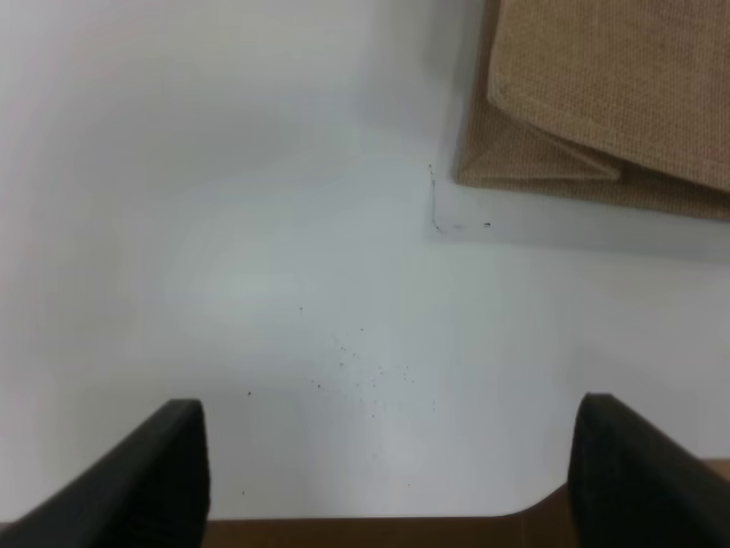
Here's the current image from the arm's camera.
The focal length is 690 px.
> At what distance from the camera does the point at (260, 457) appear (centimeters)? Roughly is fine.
32 cm
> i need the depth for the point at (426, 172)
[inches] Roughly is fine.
14 in
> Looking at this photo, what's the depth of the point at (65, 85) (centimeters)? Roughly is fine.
39 cm
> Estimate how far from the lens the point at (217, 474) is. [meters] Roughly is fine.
0.32 m
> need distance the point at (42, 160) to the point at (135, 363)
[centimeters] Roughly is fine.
12 cm
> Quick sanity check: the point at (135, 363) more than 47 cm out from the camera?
no
